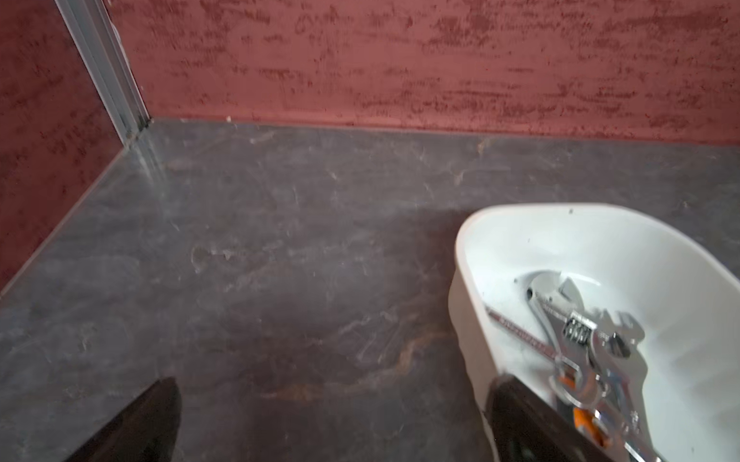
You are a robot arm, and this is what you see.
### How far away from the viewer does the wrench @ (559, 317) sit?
10.2 in

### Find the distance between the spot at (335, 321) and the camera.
9.7 in

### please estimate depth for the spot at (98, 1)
12.7 in

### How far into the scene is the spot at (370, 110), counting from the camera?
17.5 in

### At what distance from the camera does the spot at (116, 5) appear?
13.1 in

